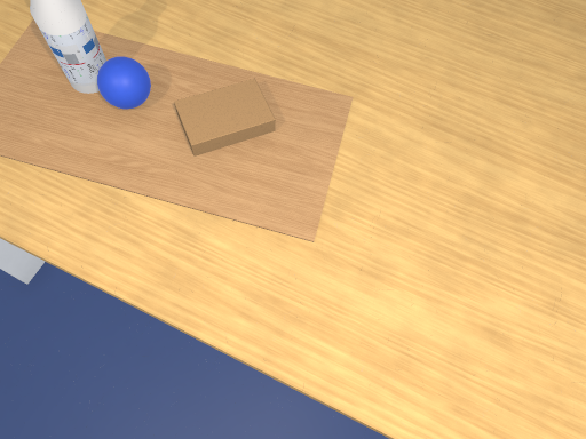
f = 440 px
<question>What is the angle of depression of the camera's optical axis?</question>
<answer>Approximately 65°.</answer>
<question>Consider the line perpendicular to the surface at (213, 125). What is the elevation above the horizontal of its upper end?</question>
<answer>Approximately 90°.</answer>
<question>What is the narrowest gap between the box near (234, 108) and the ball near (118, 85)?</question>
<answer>Approximately 3.6 cm.</answer>
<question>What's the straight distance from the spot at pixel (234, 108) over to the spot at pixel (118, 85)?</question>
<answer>Approximately 14.6 cm.</answer>
